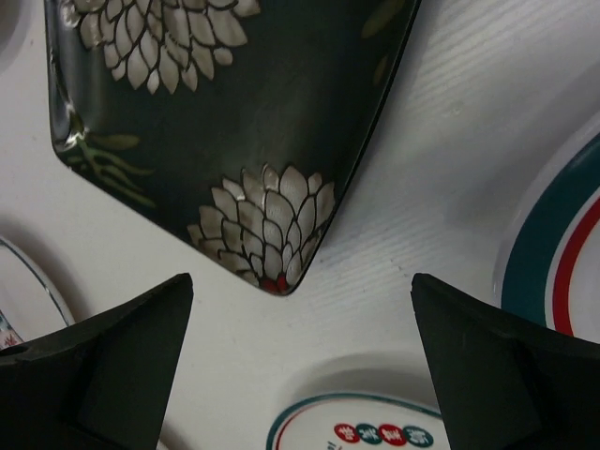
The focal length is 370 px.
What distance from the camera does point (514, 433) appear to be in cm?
7.9

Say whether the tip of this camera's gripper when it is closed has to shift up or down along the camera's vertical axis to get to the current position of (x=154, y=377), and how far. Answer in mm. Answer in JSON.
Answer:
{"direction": "down", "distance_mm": 23}

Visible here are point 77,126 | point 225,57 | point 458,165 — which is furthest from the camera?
point 77,126

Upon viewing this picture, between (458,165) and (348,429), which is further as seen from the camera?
(348,429)

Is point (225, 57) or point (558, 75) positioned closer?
point (558, 75)

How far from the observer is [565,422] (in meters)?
0.064

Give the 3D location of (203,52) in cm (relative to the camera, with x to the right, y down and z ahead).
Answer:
(-5.0, -8.8, 18.3)

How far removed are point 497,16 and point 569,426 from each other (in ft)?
0.433

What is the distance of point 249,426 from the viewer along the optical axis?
0.296 m

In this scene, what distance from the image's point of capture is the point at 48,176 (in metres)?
0.292

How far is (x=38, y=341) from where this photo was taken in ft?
0.276

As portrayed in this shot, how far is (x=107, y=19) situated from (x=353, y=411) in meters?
0.270

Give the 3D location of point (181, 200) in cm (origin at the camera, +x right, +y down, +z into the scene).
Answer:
(-7.2, -1.6, 21.7)

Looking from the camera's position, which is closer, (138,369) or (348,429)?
(138,369)

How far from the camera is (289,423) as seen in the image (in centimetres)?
24.6

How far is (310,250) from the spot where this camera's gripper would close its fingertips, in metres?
0.031

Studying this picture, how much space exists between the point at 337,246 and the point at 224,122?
8.8cm

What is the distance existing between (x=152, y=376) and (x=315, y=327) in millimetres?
127

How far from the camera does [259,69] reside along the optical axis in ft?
0.564

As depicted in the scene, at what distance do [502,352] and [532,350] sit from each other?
0.010 m

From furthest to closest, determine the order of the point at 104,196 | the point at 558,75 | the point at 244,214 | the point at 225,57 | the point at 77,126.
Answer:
the point at 104,196, the point at 77,126, the point at 244,214, the point at 225,57, the point at 558,75

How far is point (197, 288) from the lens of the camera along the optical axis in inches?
10.28

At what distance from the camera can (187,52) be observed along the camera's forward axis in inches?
7.38

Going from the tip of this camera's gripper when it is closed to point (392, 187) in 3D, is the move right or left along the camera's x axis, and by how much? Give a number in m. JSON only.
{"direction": "right", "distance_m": 0.043}

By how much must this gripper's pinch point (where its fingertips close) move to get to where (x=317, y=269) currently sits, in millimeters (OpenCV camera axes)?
(9, 0, 60)

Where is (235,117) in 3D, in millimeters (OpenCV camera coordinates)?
(-35, -56, 187)

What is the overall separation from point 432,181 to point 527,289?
0.196ft
